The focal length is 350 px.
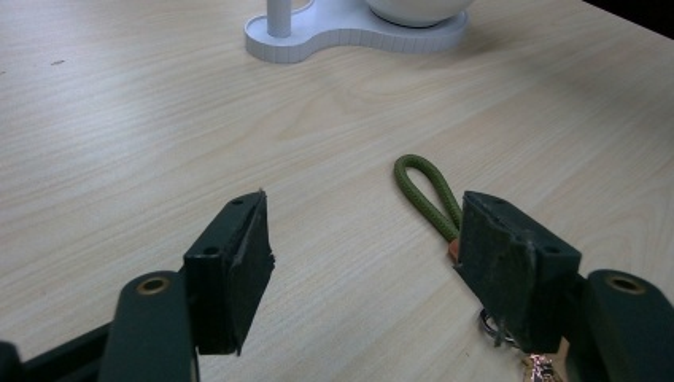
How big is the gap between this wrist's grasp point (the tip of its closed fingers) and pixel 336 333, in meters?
0.067

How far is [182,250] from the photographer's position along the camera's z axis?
16.6 centimetres

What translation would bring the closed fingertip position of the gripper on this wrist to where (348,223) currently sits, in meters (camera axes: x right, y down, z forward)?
(-0.003, 0.010, 0.076)

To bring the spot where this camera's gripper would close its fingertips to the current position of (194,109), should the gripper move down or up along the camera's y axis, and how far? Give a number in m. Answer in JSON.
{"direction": "up", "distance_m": 0.063}

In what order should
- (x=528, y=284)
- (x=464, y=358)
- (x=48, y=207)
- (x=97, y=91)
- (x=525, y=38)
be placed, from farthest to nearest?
(x=525, y=38) → (x=97, y=91) → (x=48, y=207) → (x=464, y=358) → (x=528, y=284)

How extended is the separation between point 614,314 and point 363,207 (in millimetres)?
145

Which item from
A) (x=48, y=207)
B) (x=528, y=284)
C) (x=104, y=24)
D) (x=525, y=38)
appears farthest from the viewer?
(x=525, y=38)

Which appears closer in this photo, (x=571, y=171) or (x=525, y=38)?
(x=571, y=171)

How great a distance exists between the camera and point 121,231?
168 millimetres

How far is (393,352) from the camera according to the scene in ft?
0.489

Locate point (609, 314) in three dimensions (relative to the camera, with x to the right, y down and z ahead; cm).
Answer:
(4.5, 2.0, 5.6)

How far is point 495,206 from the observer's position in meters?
0.088

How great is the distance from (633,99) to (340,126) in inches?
11.39

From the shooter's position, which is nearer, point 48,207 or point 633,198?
point 48,207

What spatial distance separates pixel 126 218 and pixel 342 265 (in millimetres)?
111

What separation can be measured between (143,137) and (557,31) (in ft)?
1.481

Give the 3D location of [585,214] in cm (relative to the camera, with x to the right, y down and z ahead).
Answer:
(15.8, 1.4, 21.8)

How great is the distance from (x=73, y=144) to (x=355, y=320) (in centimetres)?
18.8

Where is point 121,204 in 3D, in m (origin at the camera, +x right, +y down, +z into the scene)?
(-0.112, 0.007, 0.178)

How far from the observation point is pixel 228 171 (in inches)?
7.94

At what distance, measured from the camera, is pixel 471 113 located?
27.2 cm

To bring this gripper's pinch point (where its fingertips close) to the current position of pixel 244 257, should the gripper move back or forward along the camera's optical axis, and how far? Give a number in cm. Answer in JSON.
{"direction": "back", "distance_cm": 3.7}

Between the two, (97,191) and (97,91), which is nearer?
(97,191)

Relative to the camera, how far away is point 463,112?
272 mm

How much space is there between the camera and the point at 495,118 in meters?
0.272

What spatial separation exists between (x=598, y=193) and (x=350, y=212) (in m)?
0.174

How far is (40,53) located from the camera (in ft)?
0.821
